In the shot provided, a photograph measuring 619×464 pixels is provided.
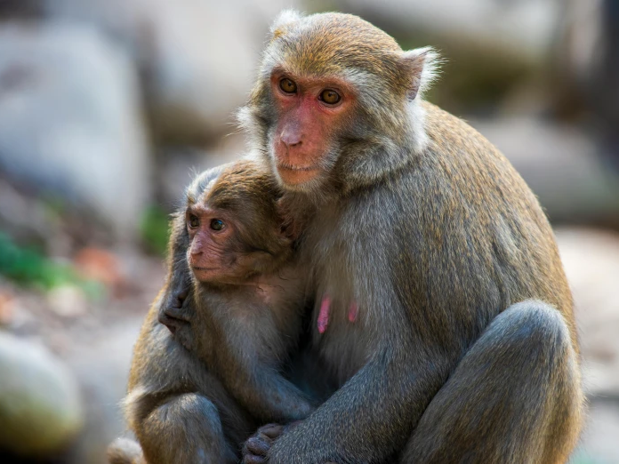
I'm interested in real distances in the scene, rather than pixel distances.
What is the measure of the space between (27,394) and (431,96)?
13934 millimetres

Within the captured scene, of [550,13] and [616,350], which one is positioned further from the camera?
[550,13]

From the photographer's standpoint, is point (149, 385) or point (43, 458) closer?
point (149, 385)

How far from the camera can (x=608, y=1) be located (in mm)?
19391

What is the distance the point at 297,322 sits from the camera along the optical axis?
19.3ft

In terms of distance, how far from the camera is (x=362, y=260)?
17.0ft

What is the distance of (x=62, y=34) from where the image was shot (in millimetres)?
14531

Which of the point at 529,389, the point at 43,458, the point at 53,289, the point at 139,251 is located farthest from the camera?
the point at 139,251

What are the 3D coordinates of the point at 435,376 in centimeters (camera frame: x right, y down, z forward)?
(65, 75, 507)

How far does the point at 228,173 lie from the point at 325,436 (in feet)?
5.27

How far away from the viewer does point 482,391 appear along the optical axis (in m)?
4.93

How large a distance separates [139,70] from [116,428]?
8135 mm

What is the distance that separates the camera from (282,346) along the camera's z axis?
575cm

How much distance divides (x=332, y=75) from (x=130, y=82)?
412 inches

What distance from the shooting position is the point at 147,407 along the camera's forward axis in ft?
18.9

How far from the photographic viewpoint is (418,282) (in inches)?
200

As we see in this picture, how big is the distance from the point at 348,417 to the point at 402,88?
177 centimetres

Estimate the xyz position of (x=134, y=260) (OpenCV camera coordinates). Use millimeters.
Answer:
(-2348, 388, 13133)

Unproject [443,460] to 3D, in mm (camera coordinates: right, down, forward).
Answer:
(687, 1176, 5020)

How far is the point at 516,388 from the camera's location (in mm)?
4902

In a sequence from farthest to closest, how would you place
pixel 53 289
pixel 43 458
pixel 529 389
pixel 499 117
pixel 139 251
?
pixel 499 117 > pixel 139 251 > pixel 53 289 > pixel 43 458 > pixel 529 389

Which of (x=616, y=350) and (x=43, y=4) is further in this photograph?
(x=43, y=4)

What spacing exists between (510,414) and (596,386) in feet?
18.3
